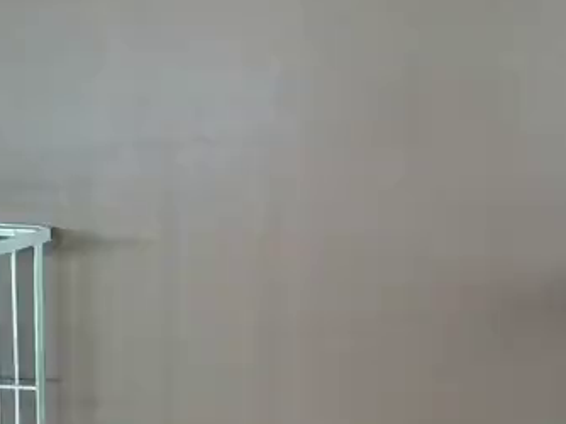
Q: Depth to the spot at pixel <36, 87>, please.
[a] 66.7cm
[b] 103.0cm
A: a
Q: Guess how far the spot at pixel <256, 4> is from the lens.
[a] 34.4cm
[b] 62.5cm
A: b
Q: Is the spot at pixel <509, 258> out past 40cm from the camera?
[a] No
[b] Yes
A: b
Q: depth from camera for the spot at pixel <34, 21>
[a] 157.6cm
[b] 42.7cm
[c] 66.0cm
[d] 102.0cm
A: c
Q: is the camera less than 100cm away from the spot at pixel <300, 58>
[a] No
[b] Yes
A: b
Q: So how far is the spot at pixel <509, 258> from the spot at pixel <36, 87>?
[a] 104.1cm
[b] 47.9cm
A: b
